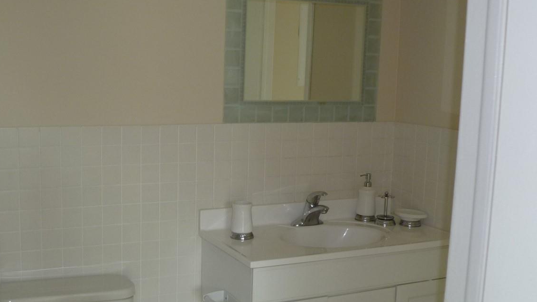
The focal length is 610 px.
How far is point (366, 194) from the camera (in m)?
2.664
